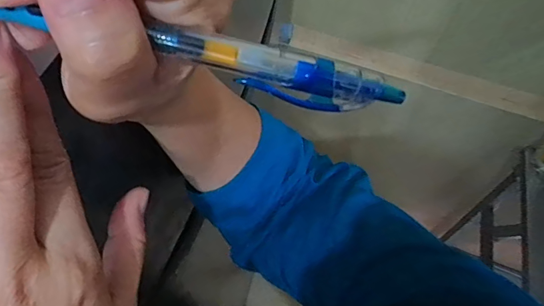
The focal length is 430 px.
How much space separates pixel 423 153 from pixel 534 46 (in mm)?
435

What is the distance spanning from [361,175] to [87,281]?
0.260m

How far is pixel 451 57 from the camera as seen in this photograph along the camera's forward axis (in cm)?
105.4

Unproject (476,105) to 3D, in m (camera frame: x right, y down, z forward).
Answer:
(0.464, -0.109, 0.970)

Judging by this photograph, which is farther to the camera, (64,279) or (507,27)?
(507,27)

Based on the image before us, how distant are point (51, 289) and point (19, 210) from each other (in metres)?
0.031

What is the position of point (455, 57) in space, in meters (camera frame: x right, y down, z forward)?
(0.453, -0.235, 1.052)

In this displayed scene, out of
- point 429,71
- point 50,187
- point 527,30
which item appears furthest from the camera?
point 429,71

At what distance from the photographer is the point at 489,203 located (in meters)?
1.061

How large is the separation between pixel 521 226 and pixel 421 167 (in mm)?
330

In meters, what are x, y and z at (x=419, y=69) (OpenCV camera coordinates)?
(0.329, -0.187, 0.956)

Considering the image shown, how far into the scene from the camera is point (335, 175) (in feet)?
1.168

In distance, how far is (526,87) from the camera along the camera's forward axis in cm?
99.9

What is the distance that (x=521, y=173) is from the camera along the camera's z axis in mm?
939

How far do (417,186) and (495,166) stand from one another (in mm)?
246

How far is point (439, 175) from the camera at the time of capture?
1.257m

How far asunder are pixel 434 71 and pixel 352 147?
41.6 centimetres

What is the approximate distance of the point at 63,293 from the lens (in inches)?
5.98

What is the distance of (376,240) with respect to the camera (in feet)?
0.998

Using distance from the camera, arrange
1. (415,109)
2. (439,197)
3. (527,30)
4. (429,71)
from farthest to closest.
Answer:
(439,197) > (415,109) > (429,71) > (527,30)

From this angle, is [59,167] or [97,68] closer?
[97,68]

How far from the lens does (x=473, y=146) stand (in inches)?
43.76

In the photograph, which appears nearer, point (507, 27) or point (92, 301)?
point (92, 301)
